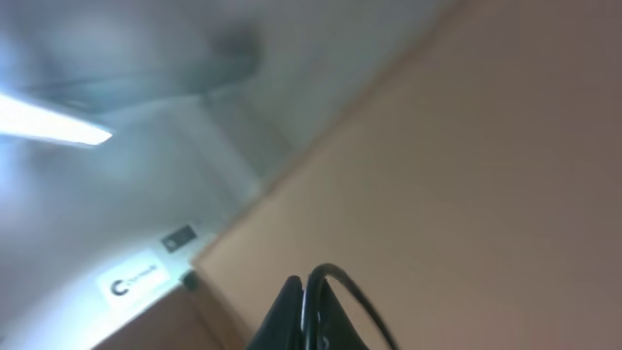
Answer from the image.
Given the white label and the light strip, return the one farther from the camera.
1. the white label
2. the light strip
1
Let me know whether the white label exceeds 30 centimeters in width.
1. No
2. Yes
1
